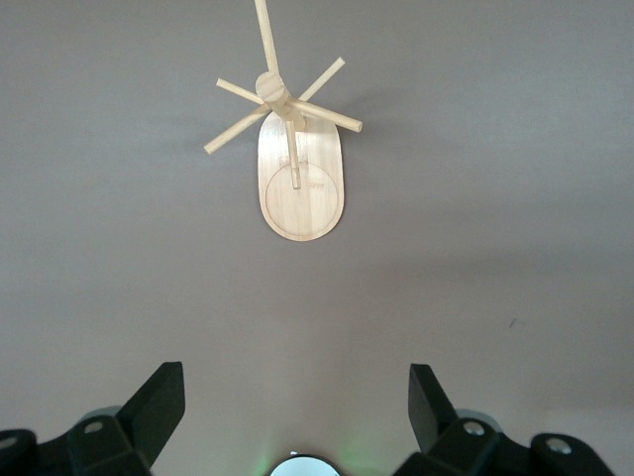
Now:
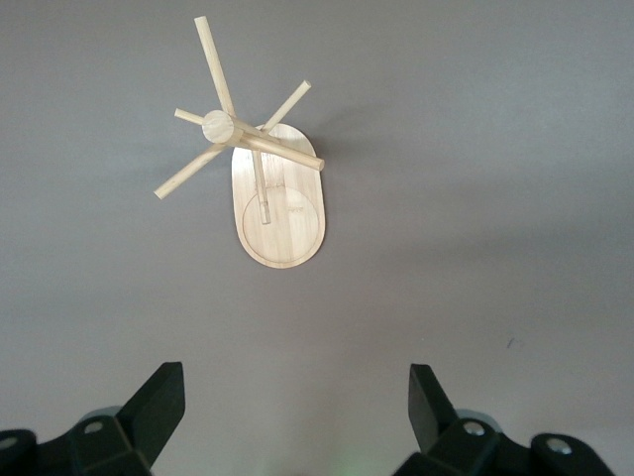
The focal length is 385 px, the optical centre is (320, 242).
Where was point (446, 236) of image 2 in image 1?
[457, 217]
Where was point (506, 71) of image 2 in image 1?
[521, 64]
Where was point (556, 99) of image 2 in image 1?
[566, 92]
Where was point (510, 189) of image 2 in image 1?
[519, 176]
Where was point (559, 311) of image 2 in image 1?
[560, 294]
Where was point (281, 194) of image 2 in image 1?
[304, 170]
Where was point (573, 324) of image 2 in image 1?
[572, 307]
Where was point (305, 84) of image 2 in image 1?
[340, 61]
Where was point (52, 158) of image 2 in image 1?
[87, 126]
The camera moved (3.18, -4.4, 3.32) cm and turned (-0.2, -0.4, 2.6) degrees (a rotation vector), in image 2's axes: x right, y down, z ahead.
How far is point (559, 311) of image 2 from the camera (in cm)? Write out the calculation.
Same point in image 1: (560, 294)
Lens distortion: small
With the camera's turn undone = (560, 294) rotated by (0.2, 0.4, -2.6) degrees = (566, 282)
Shift in y = 282 - 311 = -29 px
Pixels from centre = 282 - 242 = 40 px
Depth = (focal length * move down - pixels from centre * move ahead) / shift = (385 * (-4.4) - 40 * 3.32) / (-29) = (-1694 - 132.8) / (-29) = -1826.8 / (-29) = 63.0 cm
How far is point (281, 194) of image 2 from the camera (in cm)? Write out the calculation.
Same point in image 1: (304, 170)
Lens distortion: small
With the camera's turn undone = (304, 170) rotated by (0.2, 0.4, -2.6) degrees = (303, 169)
Shift in y = 169 - 194 = -25 px
Pixels from centre = 169 - 242 = -73 px
Depth = (focal length * move down - pixels from centre * move ahead) / shift = (385 * (-4.4) - (-73) * 3.32) / (-25) = (-1694 - (-242.36)) / (-25) = -1451.64 / (-25) = 58.1 cm
